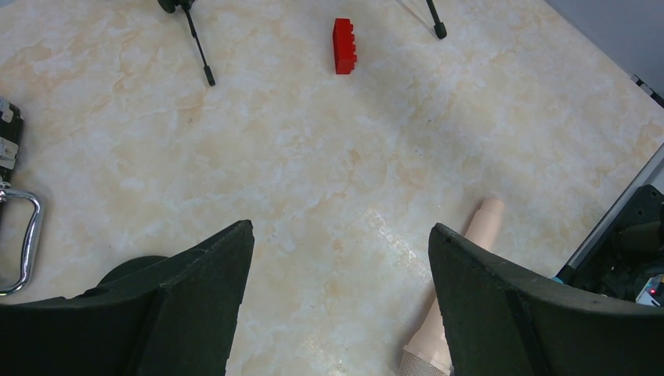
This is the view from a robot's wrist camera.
Give the lateral move that would center the gripper on the small red block. I need it in millimeters.
6 mm to the right.
How far in front of the end effector tip, along its axis, is the small red block? I need it in millimeters.
About 352 mm.
